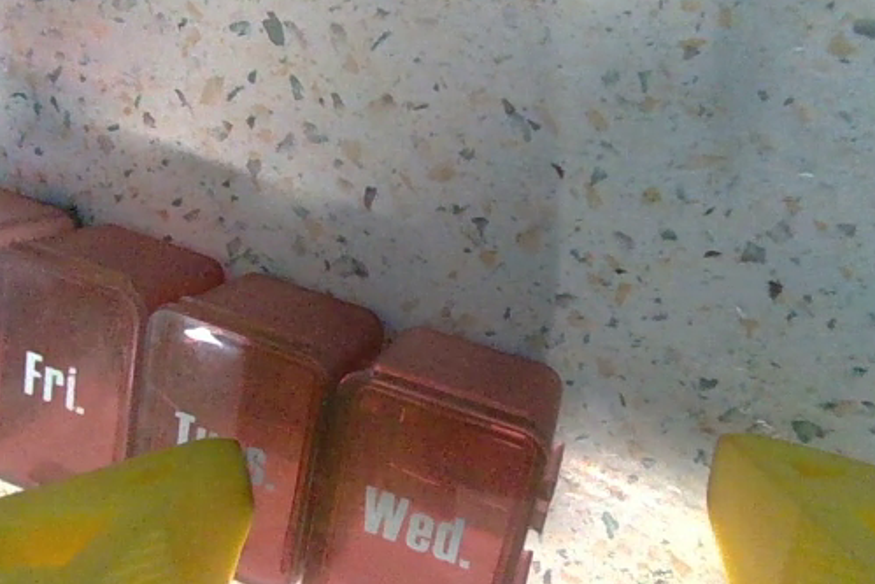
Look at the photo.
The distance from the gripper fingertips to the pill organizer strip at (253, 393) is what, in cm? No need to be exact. ~3 centimeters.
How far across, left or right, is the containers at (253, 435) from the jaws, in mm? Left: 29 millimeters.
